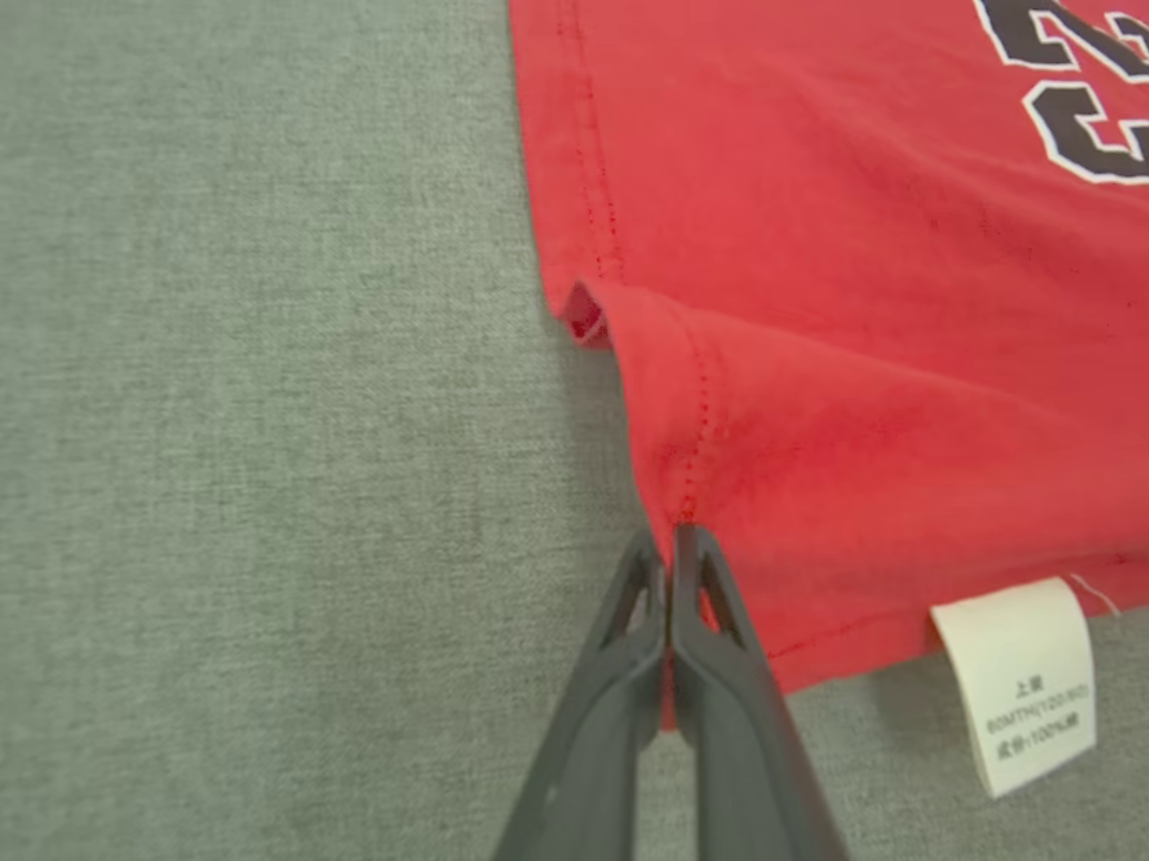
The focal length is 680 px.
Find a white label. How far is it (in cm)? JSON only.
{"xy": [1020, 681], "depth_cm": 11.2}
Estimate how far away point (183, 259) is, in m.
0.129
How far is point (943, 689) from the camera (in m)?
0.133
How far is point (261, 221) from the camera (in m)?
0.134
